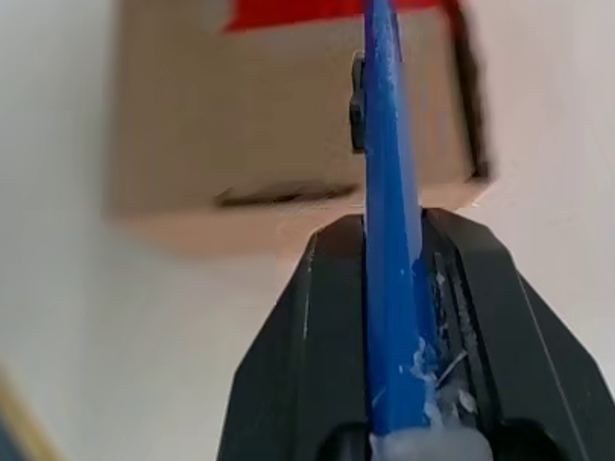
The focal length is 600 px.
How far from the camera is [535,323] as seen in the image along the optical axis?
63mm

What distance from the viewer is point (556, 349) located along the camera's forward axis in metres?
0.062

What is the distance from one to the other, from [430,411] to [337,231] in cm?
3.0

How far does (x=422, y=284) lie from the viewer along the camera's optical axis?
0.066m

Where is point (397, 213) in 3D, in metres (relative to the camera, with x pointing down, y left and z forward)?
(-0.002, -0.011, 0.072)

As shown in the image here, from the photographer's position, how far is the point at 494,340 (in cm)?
6.1

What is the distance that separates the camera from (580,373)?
61mm

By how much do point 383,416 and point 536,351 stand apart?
1.7 centimetres

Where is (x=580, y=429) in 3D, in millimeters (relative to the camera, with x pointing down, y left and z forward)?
(19, -26, 55)

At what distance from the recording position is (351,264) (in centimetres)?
7.2

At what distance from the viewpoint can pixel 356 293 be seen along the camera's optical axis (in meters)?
0.068

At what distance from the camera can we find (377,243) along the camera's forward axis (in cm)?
7.0

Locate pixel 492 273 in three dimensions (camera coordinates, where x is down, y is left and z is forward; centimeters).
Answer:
(0.5, -2.1, 6.8)

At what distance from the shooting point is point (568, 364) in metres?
0.061
